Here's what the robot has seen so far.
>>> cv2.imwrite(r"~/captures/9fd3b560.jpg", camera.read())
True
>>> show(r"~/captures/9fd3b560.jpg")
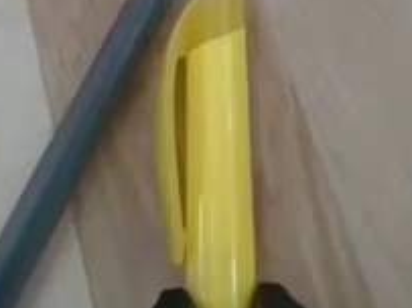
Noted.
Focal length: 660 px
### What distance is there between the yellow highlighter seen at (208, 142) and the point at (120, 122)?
1.7 cm

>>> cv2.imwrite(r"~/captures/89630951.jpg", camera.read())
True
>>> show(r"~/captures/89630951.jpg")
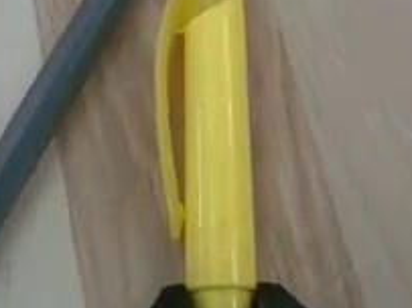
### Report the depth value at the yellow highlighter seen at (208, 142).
10.2 cm

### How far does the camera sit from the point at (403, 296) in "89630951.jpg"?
9.4 cm

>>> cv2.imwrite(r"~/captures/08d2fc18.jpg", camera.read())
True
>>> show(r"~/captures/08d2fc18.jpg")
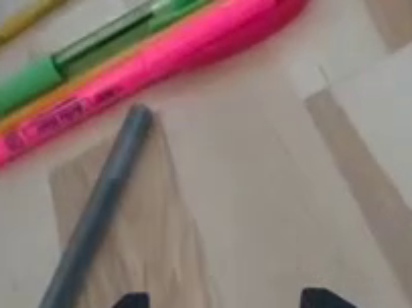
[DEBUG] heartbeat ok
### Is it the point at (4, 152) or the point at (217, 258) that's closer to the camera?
the point at (217, 258)

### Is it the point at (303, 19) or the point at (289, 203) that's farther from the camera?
the point at (303, 19)

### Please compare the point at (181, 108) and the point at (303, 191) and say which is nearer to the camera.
the point at (303, 191)

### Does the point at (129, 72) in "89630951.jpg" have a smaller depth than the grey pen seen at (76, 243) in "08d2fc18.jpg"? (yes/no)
yes

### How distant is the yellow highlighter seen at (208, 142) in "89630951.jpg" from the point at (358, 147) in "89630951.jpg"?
2.3 cm

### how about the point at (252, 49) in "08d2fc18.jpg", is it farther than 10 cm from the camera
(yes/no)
yes

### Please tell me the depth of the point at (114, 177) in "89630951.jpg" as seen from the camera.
10.5 cm

